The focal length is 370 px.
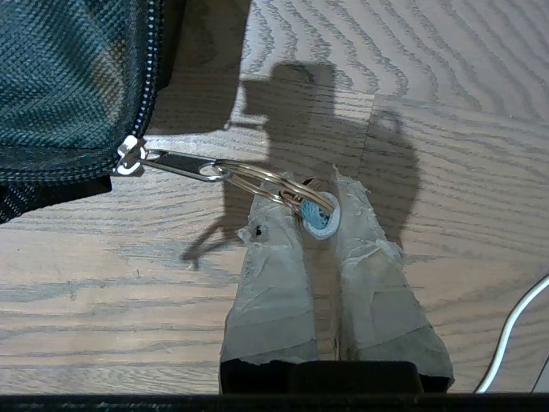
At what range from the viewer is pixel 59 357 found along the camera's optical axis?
311 millimetres

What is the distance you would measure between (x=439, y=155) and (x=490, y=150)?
46 mm

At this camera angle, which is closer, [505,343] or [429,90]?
[429,90]

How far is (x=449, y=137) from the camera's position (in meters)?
0.293

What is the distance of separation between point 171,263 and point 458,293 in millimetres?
268

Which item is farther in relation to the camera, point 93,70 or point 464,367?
point 464,367

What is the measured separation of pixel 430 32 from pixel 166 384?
369 mm

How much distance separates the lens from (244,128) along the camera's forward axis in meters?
0.269

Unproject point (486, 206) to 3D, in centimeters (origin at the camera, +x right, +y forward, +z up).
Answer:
(18.7, 31.9, -0.1)

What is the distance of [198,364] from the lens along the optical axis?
0.335 metres

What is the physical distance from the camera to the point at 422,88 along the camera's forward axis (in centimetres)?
27.7

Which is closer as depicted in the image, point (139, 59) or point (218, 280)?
point (139, 59)

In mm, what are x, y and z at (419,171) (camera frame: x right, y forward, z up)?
(118, 299, 28)

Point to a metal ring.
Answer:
[261,181]

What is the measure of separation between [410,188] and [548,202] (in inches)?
5.41

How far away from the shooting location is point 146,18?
97 millimetres

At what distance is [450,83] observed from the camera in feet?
0.915

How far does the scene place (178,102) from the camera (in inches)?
10.09
